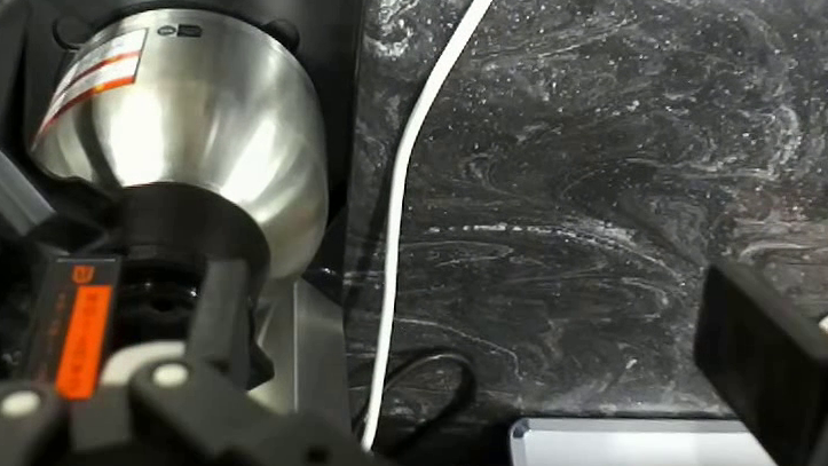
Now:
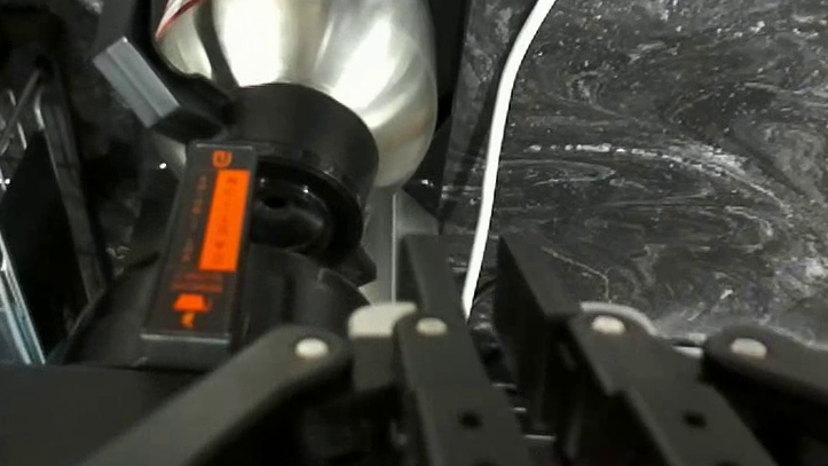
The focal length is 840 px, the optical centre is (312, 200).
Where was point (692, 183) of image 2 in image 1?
[588, 257]
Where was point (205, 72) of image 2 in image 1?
[85, 175]
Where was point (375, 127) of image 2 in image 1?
[263, 222]
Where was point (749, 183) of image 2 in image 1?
[641, 254]
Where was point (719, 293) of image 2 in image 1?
[625, 363]
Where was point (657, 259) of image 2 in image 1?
[562, 333]
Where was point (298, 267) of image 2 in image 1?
hidden
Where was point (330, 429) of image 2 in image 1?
on the gripper
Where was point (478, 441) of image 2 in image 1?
on the gripper
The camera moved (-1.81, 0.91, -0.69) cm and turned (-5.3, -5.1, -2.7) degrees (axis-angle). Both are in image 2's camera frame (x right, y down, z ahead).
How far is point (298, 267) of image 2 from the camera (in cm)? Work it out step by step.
Same point in image 1: hidden, so can't triangulate
Depth: about 31.4 cm
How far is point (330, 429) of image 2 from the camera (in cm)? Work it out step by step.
Same point in image 1: it moves with the camera, so can't triangulate
Depth: about 12.0 cm
